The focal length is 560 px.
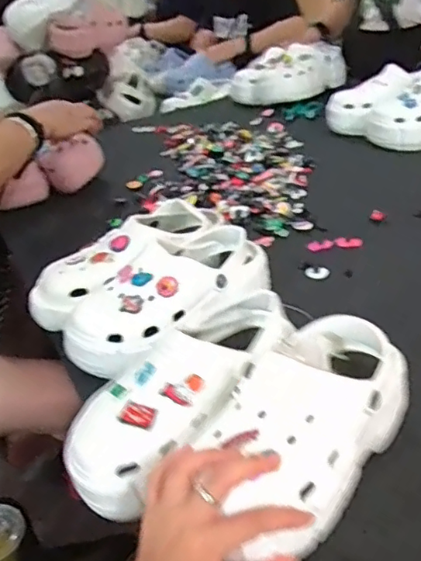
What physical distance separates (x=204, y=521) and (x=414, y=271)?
1.676 ft

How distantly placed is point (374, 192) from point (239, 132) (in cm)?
39.2

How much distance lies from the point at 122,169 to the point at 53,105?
193mm

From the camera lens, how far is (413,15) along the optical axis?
49.08 inches

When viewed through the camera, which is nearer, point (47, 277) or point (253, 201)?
point (47, 277)

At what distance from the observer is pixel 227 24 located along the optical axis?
214.3 cm

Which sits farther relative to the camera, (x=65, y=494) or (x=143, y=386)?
(x=65, y=494)

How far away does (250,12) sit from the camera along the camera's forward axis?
2156 mm

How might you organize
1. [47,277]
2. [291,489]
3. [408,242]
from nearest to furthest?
[291,489], [47,277], [408,242]

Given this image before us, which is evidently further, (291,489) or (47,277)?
(47,277)

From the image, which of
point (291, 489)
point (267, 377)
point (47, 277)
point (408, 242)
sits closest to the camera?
point (291, 489)

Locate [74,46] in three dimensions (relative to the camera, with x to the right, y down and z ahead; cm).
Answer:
(-34.9, -59.5, 149.5)

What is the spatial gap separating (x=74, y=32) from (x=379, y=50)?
2.486 feet

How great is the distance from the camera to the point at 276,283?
714 millimetres

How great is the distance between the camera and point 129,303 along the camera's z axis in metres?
0.591

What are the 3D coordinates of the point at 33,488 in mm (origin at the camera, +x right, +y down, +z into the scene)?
(-473, 556, 1442)

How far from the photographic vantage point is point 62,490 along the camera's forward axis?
1.443 meters

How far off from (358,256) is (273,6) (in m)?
1.635

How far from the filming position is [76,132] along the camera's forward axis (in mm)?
1032

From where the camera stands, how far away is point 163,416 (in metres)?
0.445

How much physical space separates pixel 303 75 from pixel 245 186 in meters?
0.497

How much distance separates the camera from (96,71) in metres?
1.609

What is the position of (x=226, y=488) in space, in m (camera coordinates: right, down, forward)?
(0.011, 0.139, 0.362)
